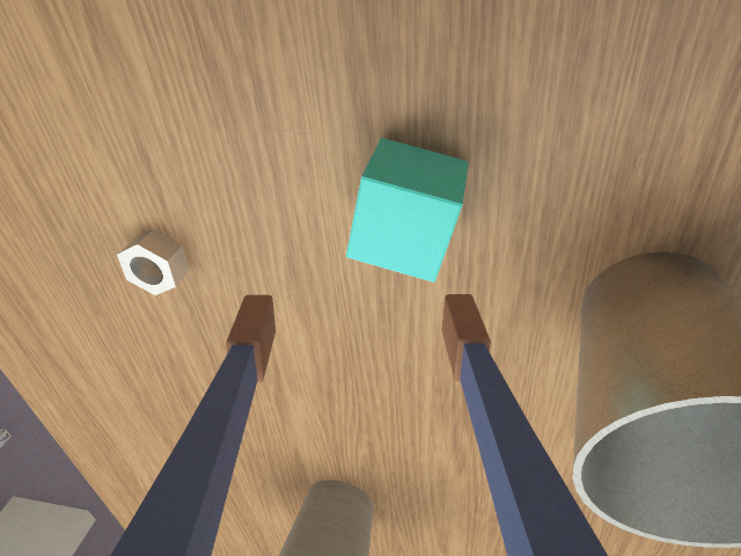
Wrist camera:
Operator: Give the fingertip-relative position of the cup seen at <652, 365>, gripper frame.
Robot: To get to the cup seen at <652, 365>: 10.2 cm right, 2.6 cm down and 0.5 cm forward.
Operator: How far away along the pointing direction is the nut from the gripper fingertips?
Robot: 14.0 cm.
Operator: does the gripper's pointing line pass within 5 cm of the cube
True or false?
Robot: true
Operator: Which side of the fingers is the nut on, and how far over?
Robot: My estimate is 12.7 cm left.
